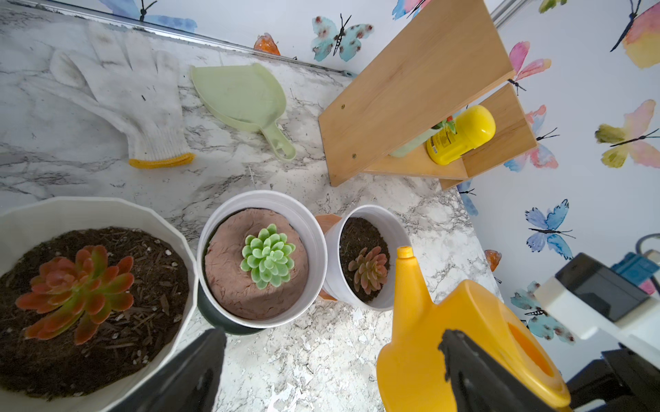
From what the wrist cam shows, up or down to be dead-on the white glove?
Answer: Up.
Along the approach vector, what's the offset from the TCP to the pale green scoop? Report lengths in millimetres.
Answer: ~380 mm.
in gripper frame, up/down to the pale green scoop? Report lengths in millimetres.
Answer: Up by 66 mm.
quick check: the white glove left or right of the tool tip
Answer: Left.
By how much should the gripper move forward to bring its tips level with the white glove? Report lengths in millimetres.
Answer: ~277 mm.
